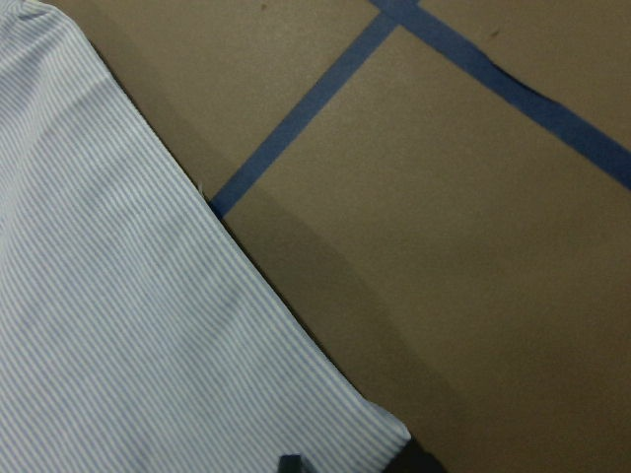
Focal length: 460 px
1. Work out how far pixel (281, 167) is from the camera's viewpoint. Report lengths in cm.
About 19 centimetres.
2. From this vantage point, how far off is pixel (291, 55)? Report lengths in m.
0.20 metres.
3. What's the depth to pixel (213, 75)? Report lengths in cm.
21 centimetres, roughly.
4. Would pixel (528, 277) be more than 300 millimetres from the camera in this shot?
no
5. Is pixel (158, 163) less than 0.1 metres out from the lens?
no
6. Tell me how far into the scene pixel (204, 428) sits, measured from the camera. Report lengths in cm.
17 centimetres.
